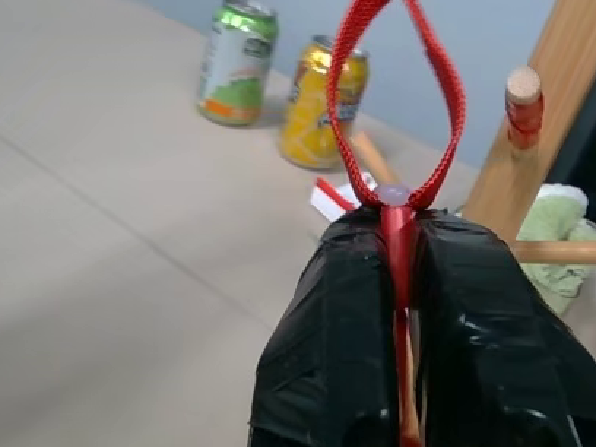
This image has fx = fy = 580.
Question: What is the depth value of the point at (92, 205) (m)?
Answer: 0.401

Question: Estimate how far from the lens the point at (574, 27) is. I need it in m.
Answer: 0.164

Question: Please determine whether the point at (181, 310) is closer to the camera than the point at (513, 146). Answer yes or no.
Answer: No.

